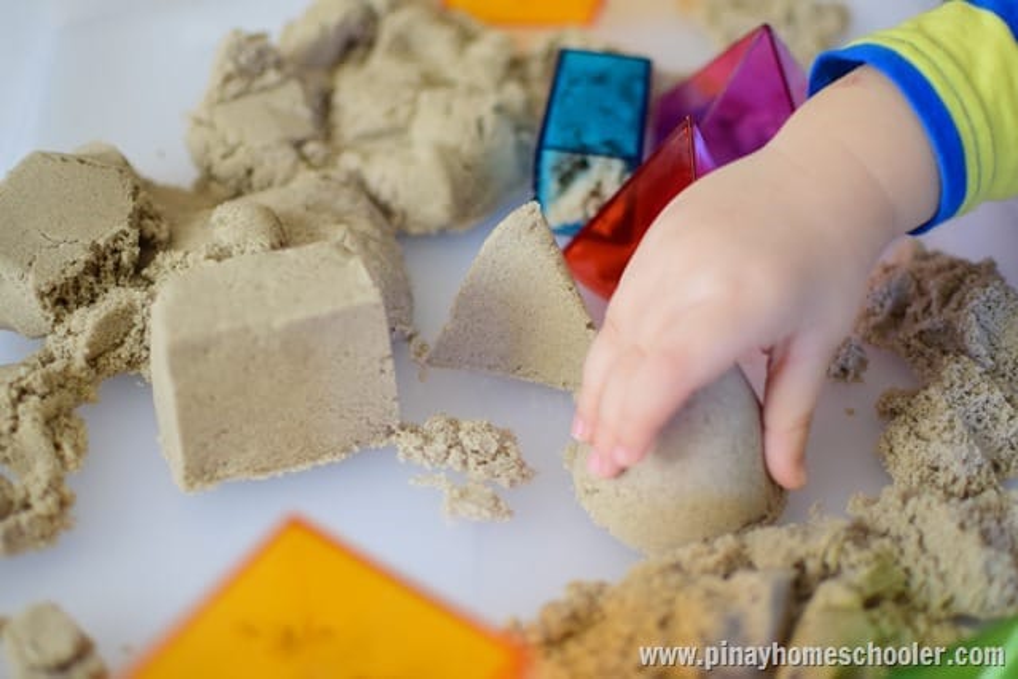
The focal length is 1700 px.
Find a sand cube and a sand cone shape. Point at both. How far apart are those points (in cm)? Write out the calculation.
Sand cube: at (270, 364), depth ~ 37.3 cm
Sand cone shape: at (518, 310), depth ~ 40.5 cm
Gap across the image ~ 5.6 cm
Depth gap = 40.5 - 37.3 = 3.2 cm
Straight-line distance = sqrt(gap across the image**2 + depth gap**2) = sqrt(5.6**2 + 3.2**2) = 6.4 cm
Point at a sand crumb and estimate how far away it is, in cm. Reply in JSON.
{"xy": [464, 450], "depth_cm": 39.7}
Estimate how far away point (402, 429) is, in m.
0.398
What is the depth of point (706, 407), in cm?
37.0
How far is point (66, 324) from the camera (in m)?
0.402
